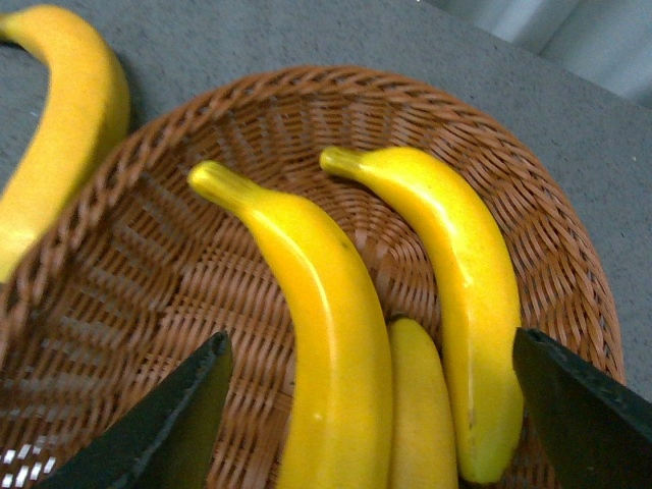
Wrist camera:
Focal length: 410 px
### How far is the loose banana located at 61,133 away from the spot at 271,394? Measure in cm.
Approximately 17 centimetres.

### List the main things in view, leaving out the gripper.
bananas, a wicker basket, a grey surface

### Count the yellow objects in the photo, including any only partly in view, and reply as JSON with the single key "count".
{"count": 4}

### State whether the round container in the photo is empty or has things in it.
has things in it

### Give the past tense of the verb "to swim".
swam

